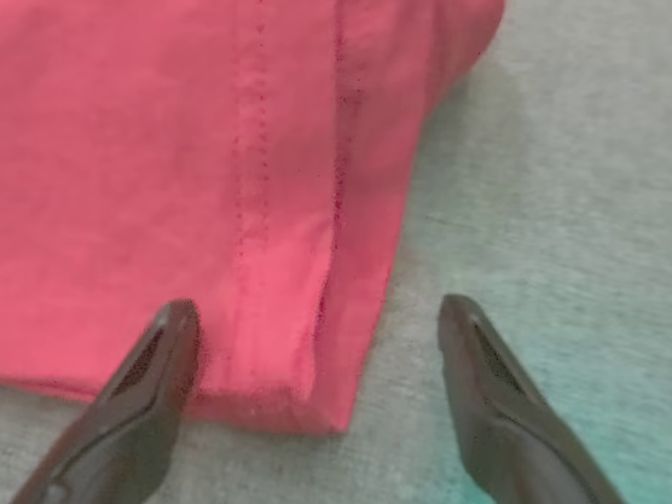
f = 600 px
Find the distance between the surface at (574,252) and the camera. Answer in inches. The surface at (574,252) sits about 4.9in away.
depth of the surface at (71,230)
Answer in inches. Estimated at 4.4in.
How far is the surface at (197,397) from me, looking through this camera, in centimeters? Around 9.9cm.
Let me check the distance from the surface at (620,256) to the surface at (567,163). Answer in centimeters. My estimate is 2.6cm.
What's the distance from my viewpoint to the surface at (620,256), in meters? 0.123m.
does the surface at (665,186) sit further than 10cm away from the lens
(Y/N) Y
